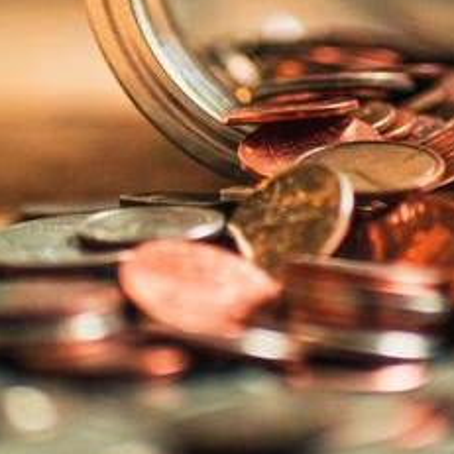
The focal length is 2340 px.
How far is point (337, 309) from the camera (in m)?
0.260
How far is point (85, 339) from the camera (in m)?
0.256
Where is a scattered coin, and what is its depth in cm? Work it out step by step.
Location: (195, 285)
Edge pixels: (120, 274), (274, 297)
Size in the image = sqrt((274 - 120)^2 + (297 - 274)^2) = 156 px
Real size: about 1.8 cm
Depth = focal length * real size / size in the image = 2340 * 1.8 / 156 = 27.0 cm
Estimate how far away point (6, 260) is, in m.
0.286
